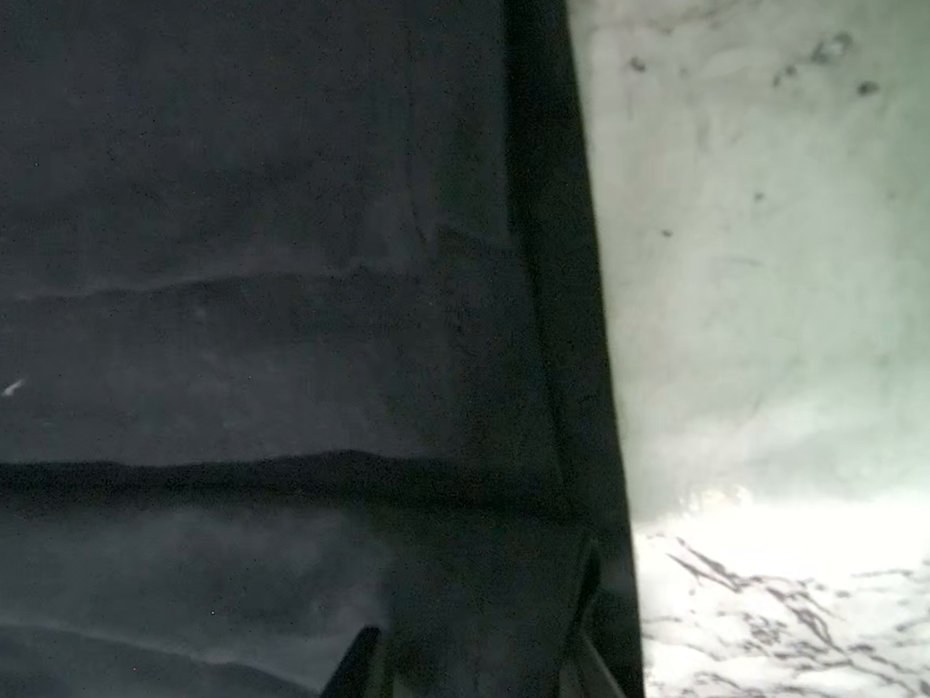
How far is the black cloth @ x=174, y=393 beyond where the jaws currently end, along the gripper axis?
Approximately 2.3 cm.
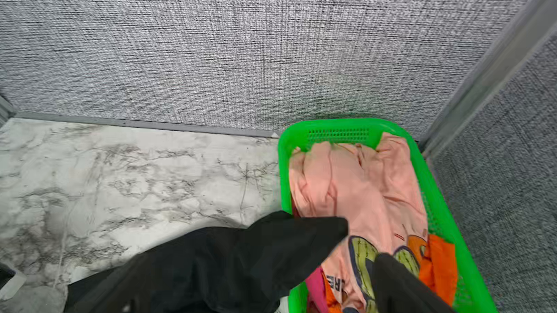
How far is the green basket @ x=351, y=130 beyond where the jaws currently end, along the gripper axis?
Approximately 38.0 cm.
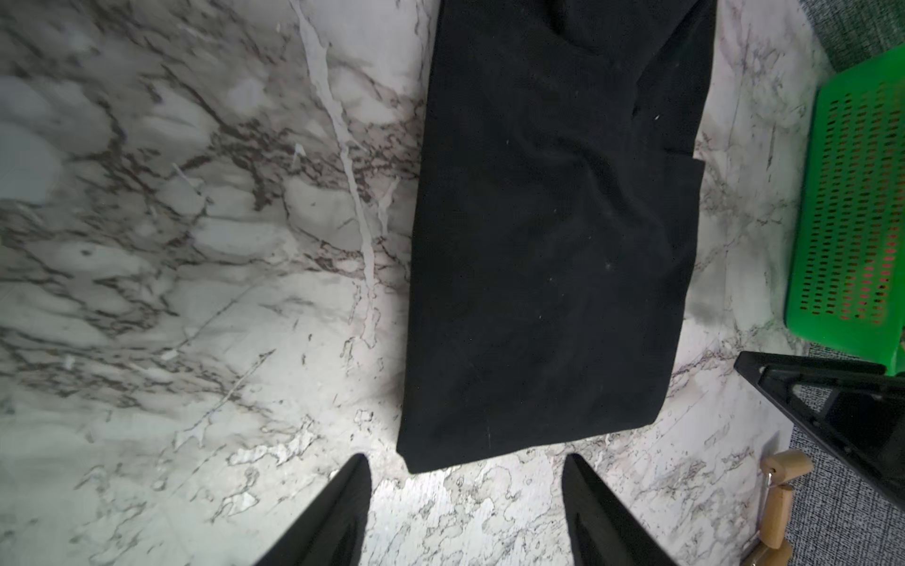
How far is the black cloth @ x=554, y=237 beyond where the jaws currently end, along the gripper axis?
Approximately 11.5 cm.
